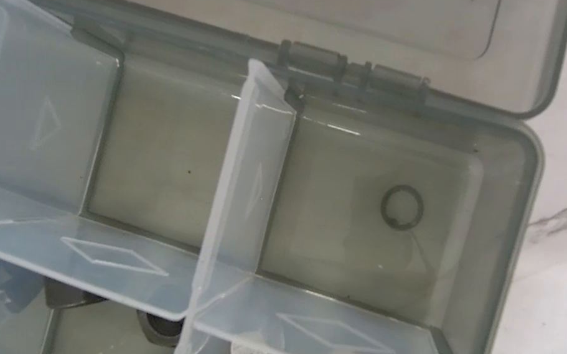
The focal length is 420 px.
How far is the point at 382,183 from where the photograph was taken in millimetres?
153

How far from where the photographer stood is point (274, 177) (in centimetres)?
15.2

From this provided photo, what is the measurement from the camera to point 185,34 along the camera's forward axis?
12.6 centimetres

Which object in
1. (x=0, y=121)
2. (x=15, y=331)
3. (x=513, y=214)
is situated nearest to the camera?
(x=513, y=214)

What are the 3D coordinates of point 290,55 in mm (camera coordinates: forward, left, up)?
(119, -3, 31)

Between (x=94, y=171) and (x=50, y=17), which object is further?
(x=94, y=171)

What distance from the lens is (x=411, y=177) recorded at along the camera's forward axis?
150 millimetres

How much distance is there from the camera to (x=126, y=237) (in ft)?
0.540

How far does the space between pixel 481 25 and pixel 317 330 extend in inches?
4.60

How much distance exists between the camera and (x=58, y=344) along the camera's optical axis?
17.7 cm

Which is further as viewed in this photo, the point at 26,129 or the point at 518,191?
the point at 26,129

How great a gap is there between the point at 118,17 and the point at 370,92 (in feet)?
0.242

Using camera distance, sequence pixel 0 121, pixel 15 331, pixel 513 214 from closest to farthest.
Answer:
pixel 513 214 < pixel 0 121 < pixel 15 331

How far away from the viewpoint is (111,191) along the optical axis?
17.6cm

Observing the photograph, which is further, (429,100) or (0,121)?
(0,121)

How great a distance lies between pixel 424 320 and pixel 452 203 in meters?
0.042

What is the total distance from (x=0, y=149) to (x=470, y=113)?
136 mm

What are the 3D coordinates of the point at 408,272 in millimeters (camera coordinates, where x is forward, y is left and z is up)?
(149, -47, -33)

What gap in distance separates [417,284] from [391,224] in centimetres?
2.3

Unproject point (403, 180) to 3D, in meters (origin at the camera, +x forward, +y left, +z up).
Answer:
(0.151, -0.045, -0.001)

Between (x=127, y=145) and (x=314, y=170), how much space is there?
7.4cm

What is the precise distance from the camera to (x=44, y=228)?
0.483ft

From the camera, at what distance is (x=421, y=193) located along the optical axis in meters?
0.149
